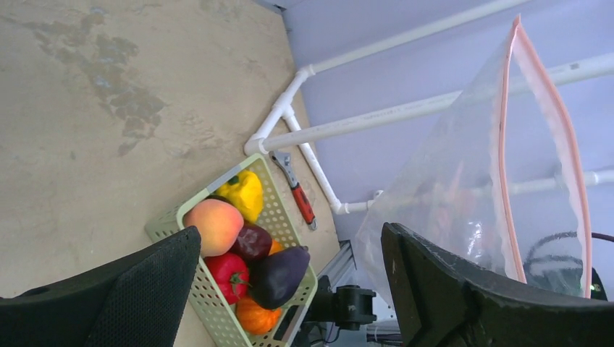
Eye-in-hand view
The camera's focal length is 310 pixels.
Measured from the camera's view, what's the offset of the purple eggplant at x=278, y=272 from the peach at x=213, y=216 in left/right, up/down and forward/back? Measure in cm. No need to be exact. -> 7 centimeters to the right / 10 centimeters down / 10 centimeters forward.
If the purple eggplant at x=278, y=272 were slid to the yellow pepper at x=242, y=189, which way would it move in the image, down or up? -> Up.
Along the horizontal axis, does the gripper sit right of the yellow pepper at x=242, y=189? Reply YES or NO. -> YES.
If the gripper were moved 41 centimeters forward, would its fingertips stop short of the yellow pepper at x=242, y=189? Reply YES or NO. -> NO.
